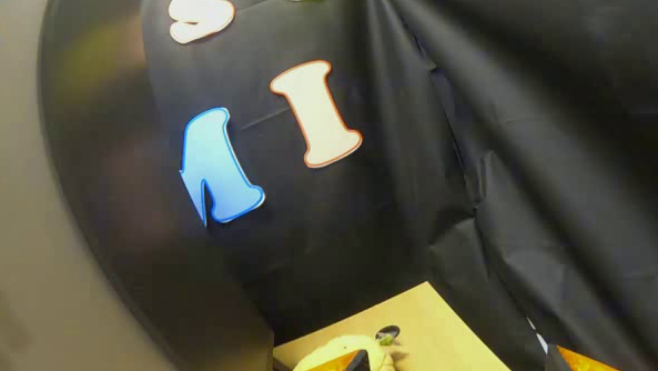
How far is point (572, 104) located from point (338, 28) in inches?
28.74

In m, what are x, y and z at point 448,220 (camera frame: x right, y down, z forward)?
(0.327, 0.109, 0.929)

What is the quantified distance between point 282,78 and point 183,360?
0.80 metres

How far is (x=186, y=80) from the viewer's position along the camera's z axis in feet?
2.91

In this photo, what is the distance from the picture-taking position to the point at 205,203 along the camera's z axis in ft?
2.85

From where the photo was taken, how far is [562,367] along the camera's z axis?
3.70 inches

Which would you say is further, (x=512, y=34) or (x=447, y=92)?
(x=447, y=92)

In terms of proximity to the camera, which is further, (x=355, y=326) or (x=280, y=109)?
(x=280, y=109)

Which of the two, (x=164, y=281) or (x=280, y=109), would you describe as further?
(x=280, y=109)

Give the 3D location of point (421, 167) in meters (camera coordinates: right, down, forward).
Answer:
(0.250, -0.058, 0.949)

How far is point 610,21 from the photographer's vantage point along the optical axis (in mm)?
341

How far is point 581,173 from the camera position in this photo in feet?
1.66

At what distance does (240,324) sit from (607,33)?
763 millimetres

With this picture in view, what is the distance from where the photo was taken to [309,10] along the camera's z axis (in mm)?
959

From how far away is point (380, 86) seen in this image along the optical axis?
991 mm

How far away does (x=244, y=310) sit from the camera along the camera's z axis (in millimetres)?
586

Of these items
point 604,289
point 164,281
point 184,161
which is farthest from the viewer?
point 184,161

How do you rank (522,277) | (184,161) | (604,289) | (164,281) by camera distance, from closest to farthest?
(164,281) → (604,289) → (522,277) → (184,161)

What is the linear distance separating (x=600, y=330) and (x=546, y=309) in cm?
14.9

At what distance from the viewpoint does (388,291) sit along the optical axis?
983 mm

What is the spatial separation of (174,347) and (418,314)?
531 mm

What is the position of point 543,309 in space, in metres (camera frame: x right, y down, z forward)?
(0.486, 0.336, 0.676)

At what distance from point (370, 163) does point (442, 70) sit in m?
0.35
